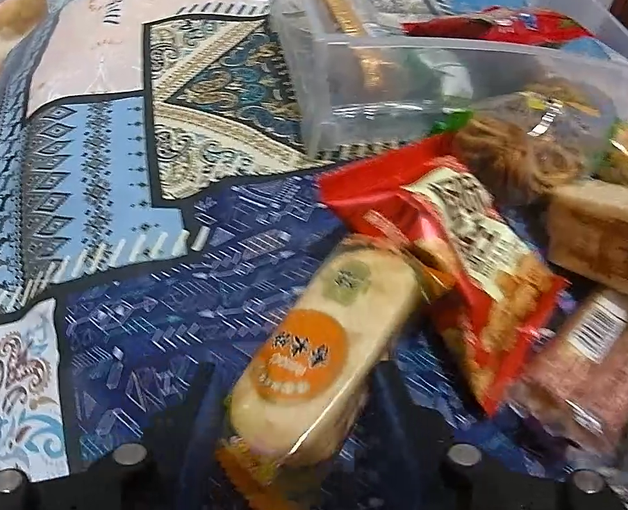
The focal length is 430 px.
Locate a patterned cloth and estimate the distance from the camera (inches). (105, 108), 9.4 inches
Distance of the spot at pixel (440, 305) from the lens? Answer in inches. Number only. 5.6
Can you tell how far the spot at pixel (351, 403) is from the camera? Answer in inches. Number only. 3.9
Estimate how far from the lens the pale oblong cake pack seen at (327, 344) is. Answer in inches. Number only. 4.1
